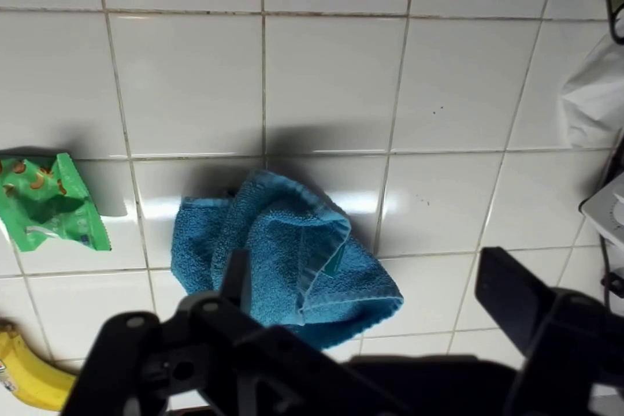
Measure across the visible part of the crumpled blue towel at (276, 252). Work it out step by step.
Real size ≈ 20.9 cm
Endpoints: (178, 211), (402, 305)
Size in pixels = √((402 - 178)² + (305 - 211)²) = 243 px
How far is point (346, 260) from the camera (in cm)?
36.5
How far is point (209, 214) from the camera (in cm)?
34.8
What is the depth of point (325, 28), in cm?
32.0
